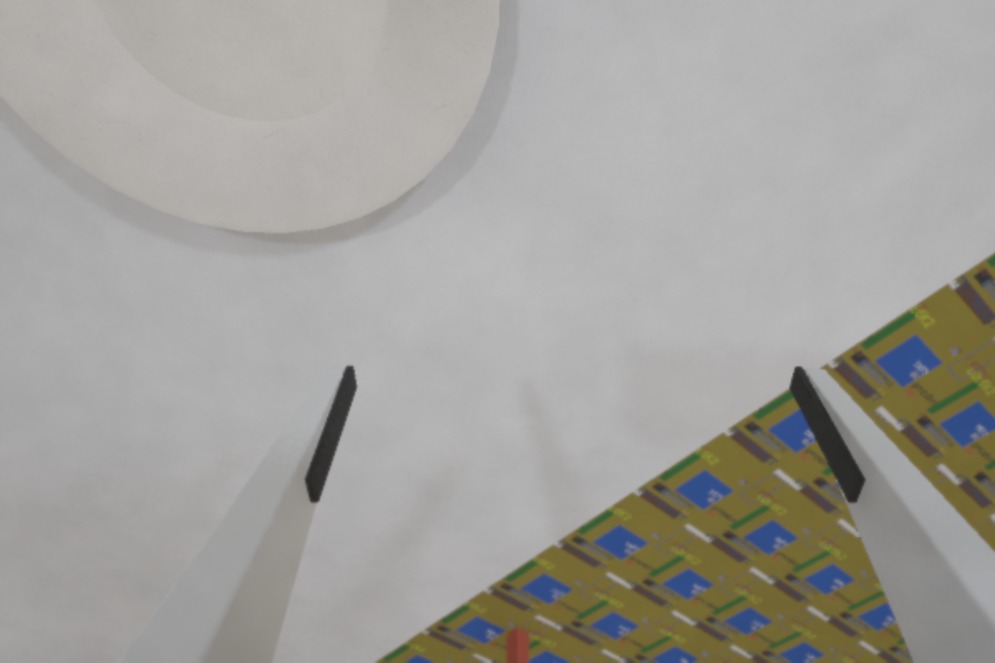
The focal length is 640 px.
### What's the forward offset of the plate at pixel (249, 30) from the fingertips along the tool axis? [mm] Roughly is fine. Return JSON.
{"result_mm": 126}

### Compute the distance between the fingertips and the spot at pixel (446, 450). [mm] Roughly is fine. Return JSON.
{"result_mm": 217}

### What is the depth gap between the gripper fingertips and the spot at pixel (863, 277), along the approach direction only? [mm] Roughly is fine. Return JSON.
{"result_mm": 134}

### What is the depth value of the spot at pixel (468, 403)? [mm] Roughly is fine. Return JSON.
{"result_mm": 311}

### side-to-side offset of the plate from fingertips
[mm] Roughly is fine. Return JSON. Count right as positive.
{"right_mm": -102}

### How far apart sideways are the gripper tips and the spot at pixel (863, 277), and in what direction? [mm] Roughly is fine. Return JSON. Count right as positive.
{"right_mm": 135}

### Identify whether the spot at pixel (468, 403) is left or right of the gripper in the image. Return JSON.
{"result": "left"}

